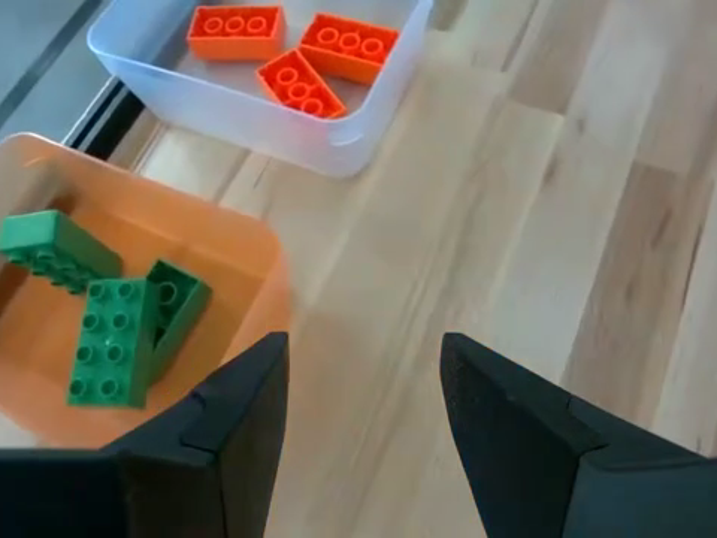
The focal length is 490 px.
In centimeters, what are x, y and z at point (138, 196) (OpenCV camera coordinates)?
(-12.6, -4.1, 26.9)

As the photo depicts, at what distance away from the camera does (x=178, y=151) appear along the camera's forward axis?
322 millimetres

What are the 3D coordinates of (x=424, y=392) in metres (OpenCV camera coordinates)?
(0.033, 0.063, 0.248)

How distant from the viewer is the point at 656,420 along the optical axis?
0.235 meters

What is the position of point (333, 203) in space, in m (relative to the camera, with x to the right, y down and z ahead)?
(-0.015, -0.039, 0.295)

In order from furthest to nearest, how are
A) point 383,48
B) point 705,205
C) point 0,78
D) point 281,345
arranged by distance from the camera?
point 0,78 > point 383,48 > point 705,205 > point 281,345

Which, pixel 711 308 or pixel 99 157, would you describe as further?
pixel 99 157

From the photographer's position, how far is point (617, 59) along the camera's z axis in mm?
318

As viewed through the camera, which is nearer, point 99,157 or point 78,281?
point 78,281

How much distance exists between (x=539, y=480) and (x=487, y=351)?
1.18 inches

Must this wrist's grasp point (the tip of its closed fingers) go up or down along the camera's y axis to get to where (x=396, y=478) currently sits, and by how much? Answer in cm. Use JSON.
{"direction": "down", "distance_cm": 8.1}

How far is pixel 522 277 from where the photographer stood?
0.878ft

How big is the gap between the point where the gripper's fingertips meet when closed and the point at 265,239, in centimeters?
13.7

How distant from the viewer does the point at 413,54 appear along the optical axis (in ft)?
0.993

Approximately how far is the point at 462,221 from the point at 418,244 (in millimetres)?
29

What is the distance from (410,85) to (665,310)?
7.91 inches

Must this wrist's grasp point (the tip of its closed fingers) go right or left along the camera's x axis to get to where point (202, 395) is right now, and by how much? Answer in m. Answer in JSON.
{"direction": "left", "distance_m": 0.027}

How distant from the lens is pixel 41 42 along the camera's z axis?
1.634m

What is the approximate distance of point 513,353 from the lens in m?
0.252

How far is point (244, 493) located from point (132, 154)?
1.030ft

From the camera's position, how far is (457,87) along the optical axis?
0.321m

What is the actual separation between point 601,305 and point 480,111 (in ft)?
0.458

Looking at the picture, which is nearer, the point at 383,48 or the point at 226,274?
the point at 226,274

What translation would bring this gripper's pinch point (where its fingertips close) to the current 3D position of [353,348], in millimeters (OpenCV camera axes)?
(-7, 23, 150)

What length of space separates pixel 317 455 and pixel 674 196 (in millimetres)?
240

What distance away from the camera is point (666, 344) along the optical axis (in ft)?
0.813

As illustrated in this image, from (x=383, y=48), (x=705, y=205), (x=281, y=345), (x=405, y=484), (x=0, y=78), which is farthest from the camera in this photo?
(x=0, y=78)
